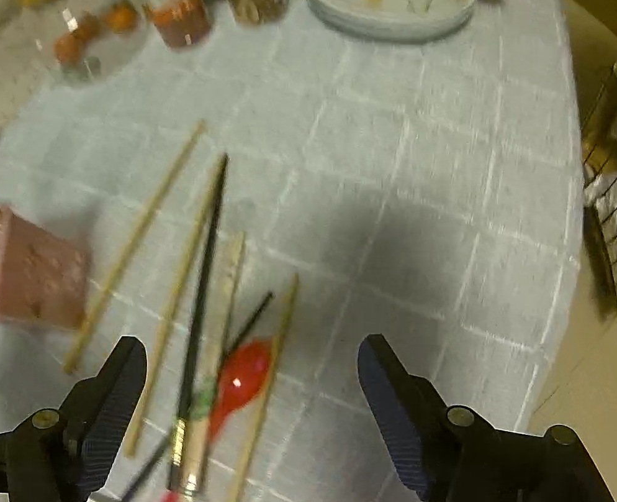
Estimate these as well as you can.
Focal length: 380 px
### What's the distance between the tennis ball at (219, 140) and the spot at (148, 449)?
no tennis ball visible

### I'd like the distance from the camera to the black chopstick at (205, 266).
25.7 centimeters

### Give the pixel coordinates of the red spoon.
(243, 381)

